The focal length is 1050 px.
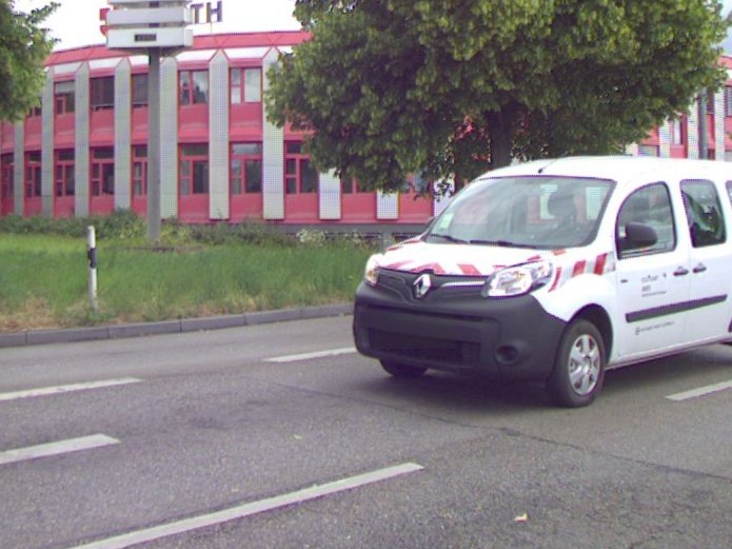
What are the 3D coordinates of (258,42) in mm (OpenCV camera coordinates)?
(-4075, -8539, 39484)

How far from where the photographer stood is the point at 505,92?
63.1ft

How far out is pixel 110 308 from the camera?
40.8 feet

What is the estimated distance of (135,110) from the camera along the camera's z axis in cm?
4072

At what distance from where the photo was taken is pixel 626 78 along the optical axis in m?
22.5

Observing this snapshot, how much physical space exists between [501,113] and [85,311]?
11298 mm

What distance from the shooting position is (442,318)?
7802 millimetres

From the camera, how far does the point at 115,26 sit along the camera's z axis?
26.1m

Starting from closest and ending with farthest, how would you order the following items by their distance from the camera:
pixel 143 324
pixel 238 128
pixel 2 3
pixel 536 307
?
pixel 536 307 → pixel 143 324 → pixel 2 3 → pixel 238 128

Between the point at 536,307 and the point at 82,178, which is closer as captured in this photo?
the point at 536,307

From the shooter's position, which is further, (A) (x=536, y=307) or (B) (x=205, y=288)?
(B) (x=205, y=288)

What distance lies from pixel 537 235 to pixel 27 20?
21.9 ft

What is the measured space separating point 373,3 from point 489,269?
43.0ft

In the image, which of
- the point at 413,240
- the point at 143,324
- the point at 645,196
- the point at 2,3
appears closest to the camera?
the point at 413,240

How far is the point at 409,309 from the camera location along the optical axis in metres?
8.02

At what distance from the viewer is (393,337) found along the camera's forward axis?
8223mm

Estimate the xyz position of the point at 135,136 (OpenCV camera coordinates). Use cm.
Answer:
(-915, -527, 4062)

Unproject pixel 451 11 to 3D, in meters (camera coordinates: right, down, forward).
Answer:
(1.33, -3.99, 16.57)

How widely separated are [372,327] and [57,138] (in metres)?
36.9

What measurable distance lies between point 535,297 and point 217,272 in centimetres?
699

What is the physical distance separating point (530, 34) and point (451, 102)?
2.67m

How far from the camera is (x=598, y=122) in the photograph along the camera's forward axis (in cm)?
2104

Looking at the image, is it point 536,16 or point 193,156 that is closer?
point 536,16
